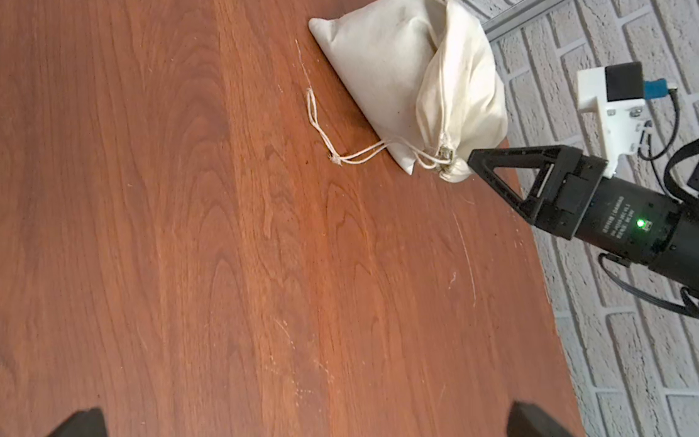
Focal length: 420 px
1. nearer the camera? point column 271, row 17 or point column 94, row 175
Point column 94, row 175.
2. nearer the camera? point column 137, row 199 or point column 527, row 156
Point column 137, row 199.
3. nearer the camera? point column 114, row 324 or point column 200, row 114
Point column 114, row 324.
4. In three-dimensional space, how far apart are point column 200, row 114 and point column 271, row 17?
14.1 centimetres.
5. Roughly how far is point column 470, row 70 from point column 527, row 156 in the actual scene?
8.9 centimetres.
